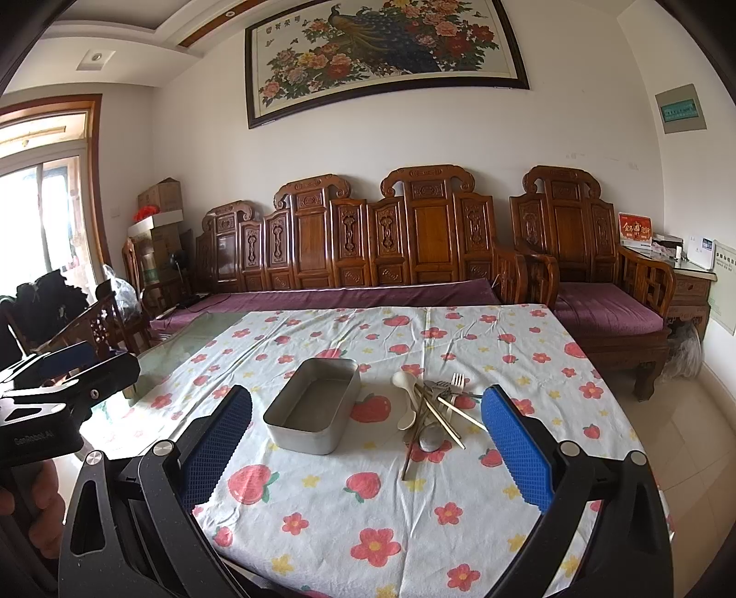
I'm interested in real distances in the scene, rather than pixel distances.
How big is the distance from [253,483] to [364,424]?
214mm

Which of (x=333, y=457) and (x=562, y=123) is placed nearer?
(x=333, y=457)

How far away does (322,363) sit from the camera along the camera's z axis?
585 mm

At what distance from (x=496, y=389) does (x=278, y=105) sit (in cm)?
202.4

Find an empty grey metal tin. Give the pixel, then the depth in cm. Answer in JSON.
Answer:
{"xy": [314, 404], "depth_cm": 52.4}

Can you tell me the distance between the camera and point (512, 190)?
132.9cm

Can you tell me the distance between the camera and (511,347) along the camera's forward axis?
24.24 inches

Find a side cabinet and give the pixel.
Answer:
(690, 285)

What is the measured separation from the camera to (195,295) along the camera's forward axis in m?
1.840

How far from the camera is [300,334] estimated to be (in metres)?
0.830

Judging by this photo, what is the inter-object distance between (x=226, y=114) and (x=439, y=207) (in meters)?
1.702

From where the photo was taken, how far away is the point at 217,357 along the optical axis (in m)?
0.745

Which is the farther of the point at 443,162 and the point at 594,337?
the point at 443,162

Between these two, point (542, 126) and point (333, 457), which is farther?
point (542, 126)

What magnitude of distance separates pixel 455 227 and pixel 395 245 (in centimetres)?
34.1

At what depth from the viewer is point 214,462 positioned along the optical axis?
0.078 meters

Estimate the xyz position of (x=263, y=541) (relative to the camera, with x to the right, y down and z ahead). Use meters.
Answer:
(-0.130, 0.294, 0.253)

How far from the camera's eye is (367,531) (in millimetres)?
270

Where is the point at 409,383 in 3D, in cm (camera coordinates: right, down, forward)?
(8.0, 13.5, 50.8)
